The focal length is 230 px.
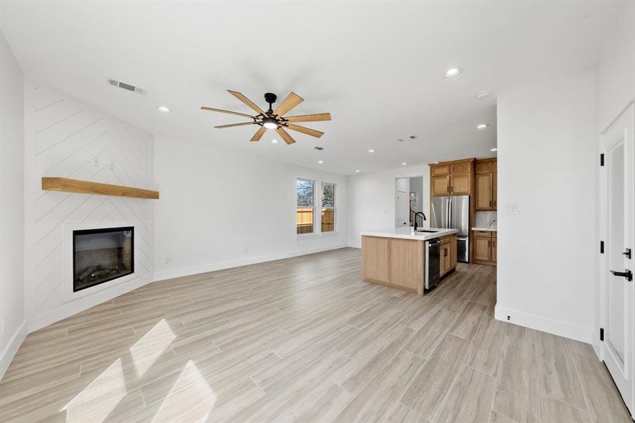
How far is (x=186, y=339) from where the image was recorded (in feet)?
8.04

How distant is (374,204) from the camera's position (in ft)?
27.0

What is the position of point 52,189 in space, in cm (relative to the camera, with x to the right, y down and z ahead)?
(-306, -26, 271)

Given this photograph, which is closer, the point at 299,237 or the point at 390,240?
the point at 390,240

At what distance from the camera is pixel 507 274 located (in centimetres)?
280

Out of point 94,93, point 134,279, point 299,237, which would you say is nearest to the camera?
point 94,93

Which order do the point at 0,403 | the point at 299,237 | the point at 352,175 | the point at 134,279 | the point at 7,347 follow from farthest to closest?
the point at 352,175, the point at 299,237, the point at 134,279, the point at 7,347, the point at 0,403

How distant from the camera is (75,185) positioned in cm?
283

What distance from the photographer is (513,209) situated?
276cm

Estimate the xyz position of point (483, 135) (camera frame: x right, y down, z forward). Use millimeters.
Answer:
(3032, -1387, 4289)

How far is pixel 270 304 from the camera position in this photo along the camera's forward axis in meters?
3.36

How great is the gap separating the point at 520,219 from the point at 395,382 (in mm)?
2320

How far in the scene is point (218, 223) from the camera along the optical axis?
534 cm

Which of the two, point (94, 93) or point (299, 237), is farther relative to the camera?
point (299, 237)

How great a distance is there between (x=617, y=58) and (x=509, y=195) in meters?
1.39

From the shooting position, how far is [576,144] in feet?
7.91

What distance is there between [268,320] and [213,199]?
3.36 metres

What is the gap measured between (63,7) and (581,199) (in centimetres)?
476

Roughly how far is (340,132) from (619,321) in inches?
151

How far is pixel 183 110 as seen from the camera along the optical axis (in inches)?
132

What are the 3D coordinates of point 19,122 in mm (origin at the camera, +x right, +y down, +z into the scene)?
(-3134, -937, 2463)

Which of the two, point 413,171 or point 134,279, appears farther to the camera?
point 413,171

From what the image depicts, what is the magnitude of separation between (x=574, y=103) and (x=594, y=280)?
1805 millimetres
